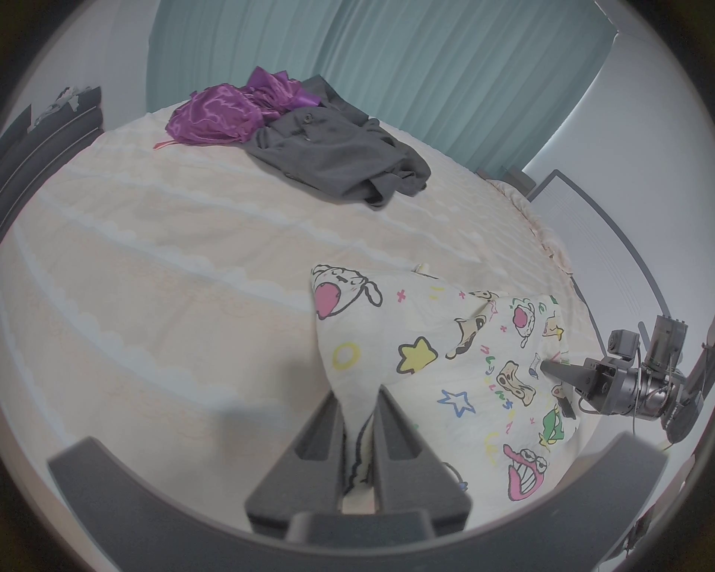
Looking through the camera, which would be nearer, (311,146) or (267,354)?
(267,354)

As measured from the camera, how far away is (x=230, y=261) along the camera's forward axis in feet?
0.427

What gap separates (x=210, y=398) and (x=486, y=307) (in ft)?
0.660

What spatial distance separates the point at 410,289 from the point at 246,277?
0.115 metres

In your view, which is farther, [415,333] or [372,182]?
[372,182]

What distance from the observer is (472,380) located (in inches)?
4.51

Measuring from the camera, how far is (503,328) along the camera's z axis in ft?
0.462

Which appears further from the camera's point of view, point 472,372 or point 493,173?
point 493,173

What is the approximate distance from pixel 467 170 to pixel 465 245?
107.0 centimetres

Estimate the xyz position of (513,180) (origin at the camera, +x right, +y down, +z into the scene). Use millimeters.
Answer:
(1323, -898, 1219)

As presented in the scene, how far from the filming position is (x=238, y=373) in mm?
95

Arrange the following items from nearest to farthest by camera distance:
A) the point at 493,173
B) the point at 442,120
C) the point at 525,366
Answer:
the point at 525,366 → the point at 442,120 → the point at 493,173

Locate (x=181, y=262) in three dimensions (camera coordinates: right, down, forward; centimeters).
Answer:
(-13.1, -1.8, 11.3)

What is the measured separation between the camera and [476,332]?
12.1 cm

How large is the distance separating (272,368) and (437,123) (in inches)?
64.92

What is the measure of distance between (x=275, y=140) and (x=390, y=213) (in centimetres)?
18.1

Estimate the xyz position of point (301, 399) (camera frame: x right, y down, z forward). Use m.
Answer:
(-0.033, 0.067, 0.101)

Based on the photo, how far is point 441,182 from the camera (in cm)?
47.9

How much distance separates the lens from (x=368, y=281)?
109 millimetres

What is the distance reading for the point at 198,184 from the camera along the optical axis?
0.157 meters

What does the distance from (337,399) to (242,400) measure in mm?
58

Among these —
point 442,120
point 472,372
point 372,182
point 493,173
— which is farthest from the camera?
point 493,173

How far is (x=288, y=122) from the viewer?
20.5 centimetres
